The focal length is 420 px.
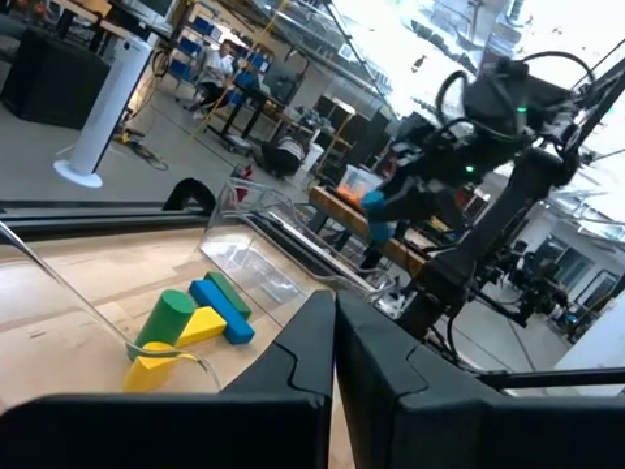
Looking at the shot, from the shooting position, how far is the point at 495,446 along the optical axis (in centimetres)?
3.7

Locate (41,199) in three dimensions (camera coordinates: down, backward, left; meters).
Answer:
(-0.183, -2.180, 1.442)

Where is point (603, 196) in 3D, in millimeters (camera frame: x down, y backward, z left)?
(-367, -4102, -2784)

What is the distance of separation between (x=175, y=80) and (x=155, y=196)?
1982 millimetres

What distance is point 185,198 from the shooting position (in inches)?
27.53

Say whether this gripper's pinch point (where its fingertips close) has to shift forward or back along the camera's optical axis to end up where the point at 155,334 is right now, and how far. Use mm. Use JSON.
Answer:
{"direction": "forward", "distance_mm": 213}

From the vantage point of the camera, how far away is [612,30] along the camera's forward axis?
358.5 cm

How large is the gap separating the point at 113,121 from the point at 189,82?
2.125 metres

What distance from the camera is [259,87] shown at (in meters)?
4.557

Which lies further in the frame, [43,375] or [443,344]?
[443,344]

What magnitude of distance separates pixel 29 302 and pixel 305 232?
66.0 cm

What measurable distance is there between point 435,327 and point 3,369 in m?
0.684

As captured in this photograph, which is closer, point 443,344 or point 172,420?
point 172,420

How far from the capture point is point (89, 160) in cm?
266.9

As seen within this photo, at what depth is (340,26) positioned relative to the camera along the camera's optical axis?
4.395 metres

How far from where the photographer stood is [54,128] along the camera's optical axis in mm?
3113

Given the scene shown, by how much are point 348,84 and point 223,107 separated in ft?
4.525

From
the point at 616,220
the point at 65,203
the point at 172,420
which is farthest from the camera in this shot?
the point at 616,220

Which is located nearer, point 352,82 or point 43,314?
point 43,314

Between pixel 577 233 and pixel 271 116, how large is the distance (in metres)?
3.334

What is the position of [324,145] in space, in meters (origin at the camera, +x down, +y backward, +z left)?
(-0.966, -4.598, -0.130)

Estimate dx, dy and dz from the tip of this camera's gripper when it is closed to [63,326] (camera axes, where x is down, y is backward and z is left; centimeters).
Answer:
(5.0, -20.4, 19.7)

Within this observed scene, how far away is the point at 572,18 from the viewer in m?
3.701

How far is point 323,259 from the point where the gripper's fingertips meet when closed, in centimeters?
73.5

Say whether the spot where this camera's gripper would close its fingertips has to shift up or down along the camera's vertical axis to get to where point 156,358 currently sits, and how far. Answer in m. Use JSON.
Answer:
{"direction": "down", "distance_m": 0.073}

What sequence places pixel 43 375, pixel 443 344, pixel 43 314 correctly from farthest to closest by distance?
pixel 443 344, pixel 43 314, pixel 43 375

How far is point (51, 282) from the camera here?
0.346 metres
